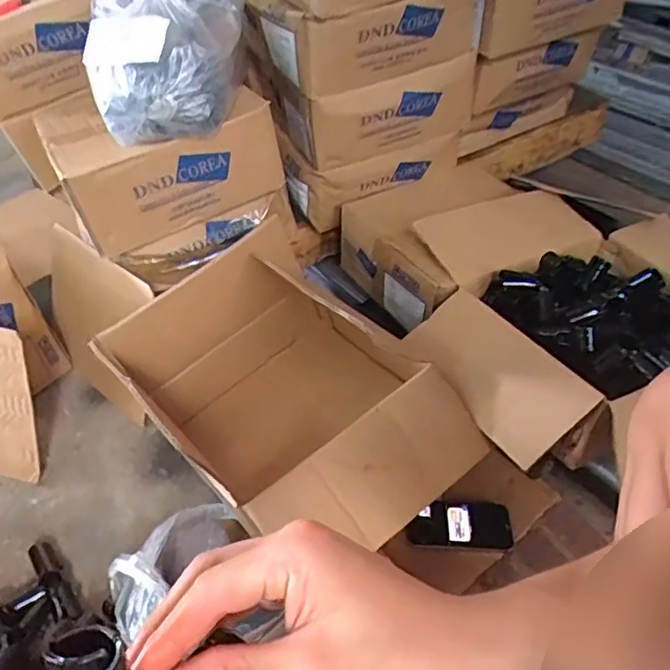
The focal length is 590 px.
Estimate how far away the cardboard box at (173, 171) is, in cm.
99.3
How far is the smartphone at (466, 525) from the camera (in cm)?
83.1
